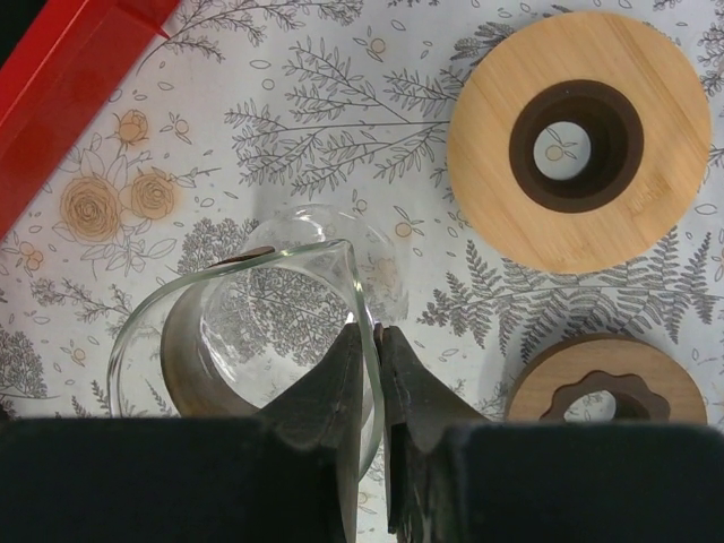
the depth at the spot at pixel (475, 375), in metres?

About 0.278m.

Taking depth into account, what's the distance between the spot at pixel (475, 375) and the spot at pixel (621, 65), in metres?

My estimate is 0.173m.

Check whether the distance from the camera to the spot at pixel (519, 46) exceeds 0.52m. Write 1 for yes and 0 for no.

0

what is distance between the spot at pixel (43, 152) and the spot at pixel (339, 114)
(in metres)

Roughly 0.159m in a straight line.

